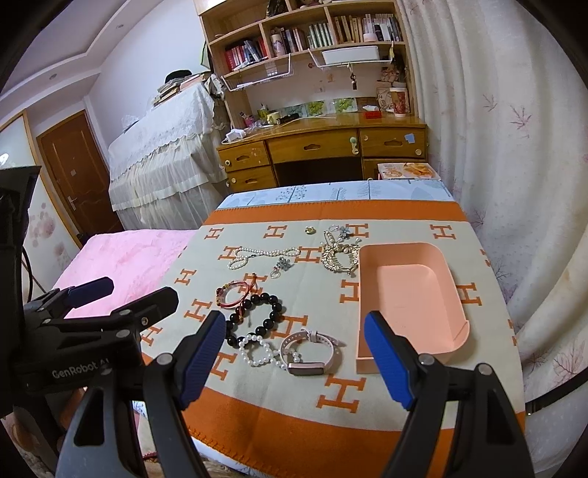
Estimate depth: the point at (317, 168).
Depth: 121.4 cm.
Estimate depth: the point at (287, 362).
Depth: 26.0 cm.
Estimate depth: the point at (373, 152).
Depth: 98.1 cm.
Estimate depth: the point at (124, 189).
Depth: 158.5 cm.
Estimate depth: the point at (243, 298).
Depth: 34.8 cm.
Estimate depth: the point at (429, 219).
Depth: 39.7 cm.
